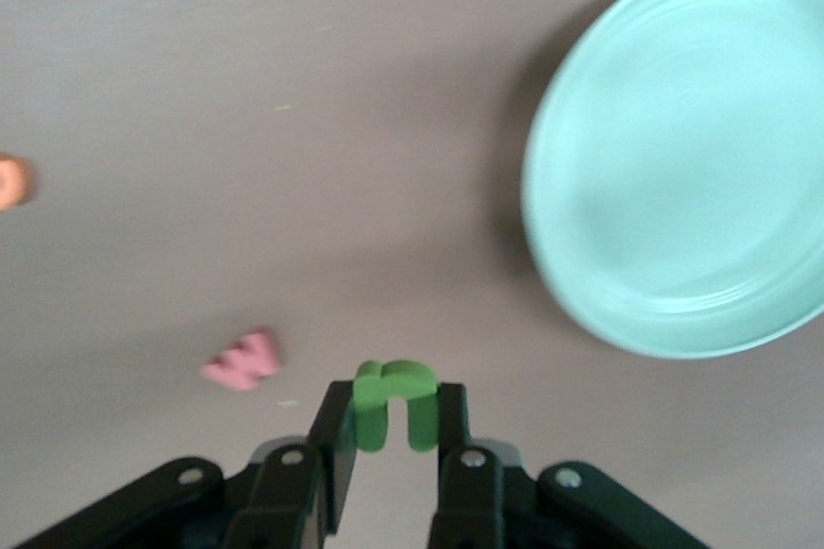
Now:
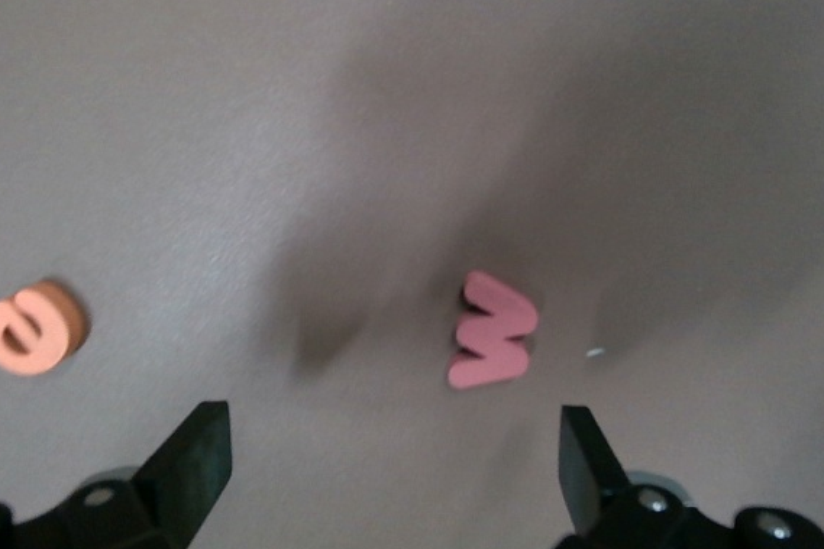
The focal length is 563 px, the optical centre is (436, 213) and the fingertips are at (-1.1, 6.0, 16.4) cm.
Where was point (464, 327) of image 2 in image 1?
[227, 352]
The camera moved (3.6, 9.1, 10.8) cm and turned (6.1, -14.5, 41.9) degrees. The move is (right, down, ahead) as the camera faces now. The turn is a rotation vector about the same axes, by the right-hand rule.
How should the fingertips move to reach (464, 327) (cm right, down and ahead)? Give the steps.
Same point in image 1: (227, 352)
Lens distortion: small
Corrected for the turn = (227, 352) rotated by (-6.1, 14.5, -41.9) degrees = (526, 463)
Parallax in y = 463 - 327 = 136 px
Pixels from centre = 463 - 213 = 250 px
Depth = (focal length × move down - pixels from centre × move ahead) / parallax = (563 × 9.1 - 250 × 10.8) / 136 = (5123.3 - 2700) / 136 = 2423.3 / 136 = 17.8 cm
Right of the camera = (x - centre x) × depth / focal length = (464 - 436) × 17.8 / 563 = 0.9 cm
Down from the camera = (y - centre y) × depth / focal length = (327 - 213) × 17.8 / 563 = 3.6 cm
From the fingertips = (right, down, depth) - fingertips = (0.9, 3.6, 17.8) - (-1.1, 6.0, 16.4) = (2.0, -2.4, 1.4) cm
Between the fingers? no
